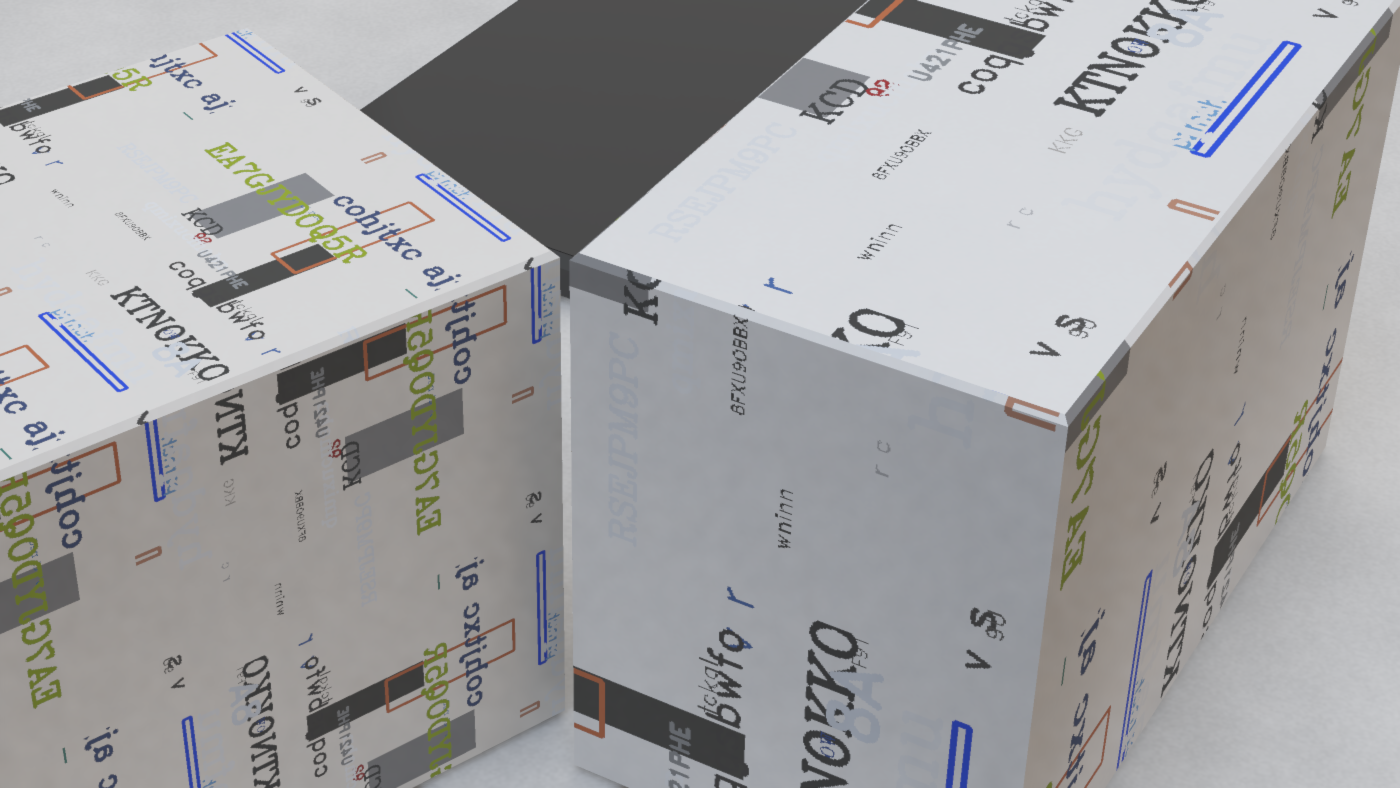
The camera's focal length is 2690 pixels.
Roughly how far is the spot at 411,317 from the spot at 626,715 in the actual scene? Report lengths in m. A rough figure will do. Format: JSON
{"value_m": 0.06}

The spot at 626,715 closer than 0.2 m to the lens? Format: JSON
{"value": false}

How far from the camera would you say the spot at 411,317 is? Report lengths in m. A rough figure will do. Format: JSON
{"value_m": 0.30}

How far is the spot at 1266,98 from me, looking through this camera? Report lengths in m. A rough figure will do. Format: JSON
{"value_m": 0.33}

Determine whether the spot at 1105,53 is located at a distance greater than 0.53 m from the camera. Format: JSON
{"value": false}

